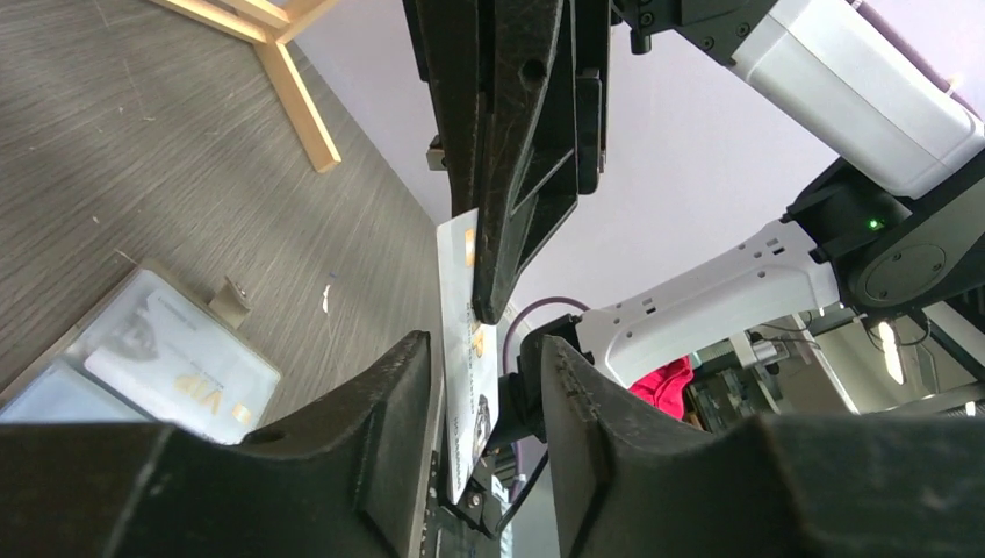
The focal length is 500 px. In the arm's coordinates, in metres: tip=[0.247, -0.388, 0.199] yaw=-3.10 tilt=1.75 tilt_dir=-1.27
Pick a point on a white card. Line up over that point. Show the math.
White card: pixel (457, 273)
Going straight down, the gripper lands at: (463, 353)
Offset right in the picture ≈ -0.021 m
Offset up in the picture ≈ 0.007 m
Picture right, in the arm's axes = (cos(yaw), sin(yaw)) = (cos(-3.10), sin(-3.10)) = (-0.999, -0.042)
Picture up, in the arm's axes = (-sin(yaw), cos(yaw)) = (0.042, -0.999)
Move = offset right × picture right + offset up × picture up = -0.021 × (-0.999, -0.042) + 0.007 × (0.042, -0.999) = (0.021, -0.006) m
Goal = tip + move = (0.247, -0.388) + (0.021, -0.006) = (0.268, -0.394) m
Distance to move = √(0.021² + (-0.006)²) = 0.022 m
Already lined up (within 0.02 m)? 0.022 ≥ 0.02, so no
